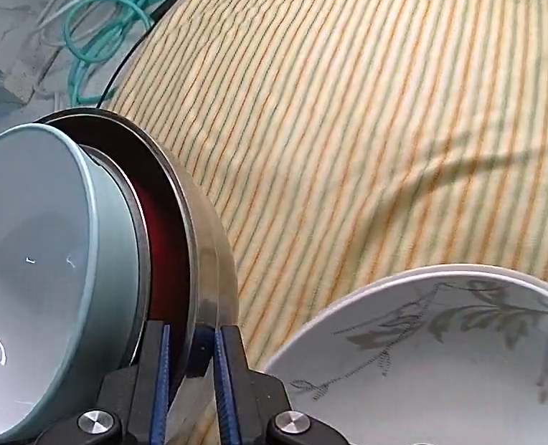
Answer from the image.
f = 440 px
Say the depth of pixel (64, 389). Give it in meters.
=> I'd say 0.101m.
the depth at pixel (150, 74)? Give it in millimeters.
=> The depth is 357mm.
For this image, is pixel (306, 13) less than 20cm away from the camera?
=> No.
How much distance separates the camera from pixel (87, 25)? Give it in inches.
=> 20.4in.
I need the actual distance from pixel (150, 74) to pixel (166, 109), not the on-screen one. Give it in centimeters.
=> About 4.9cm, straight-line.
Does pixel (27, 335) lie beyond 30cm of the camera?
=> No.
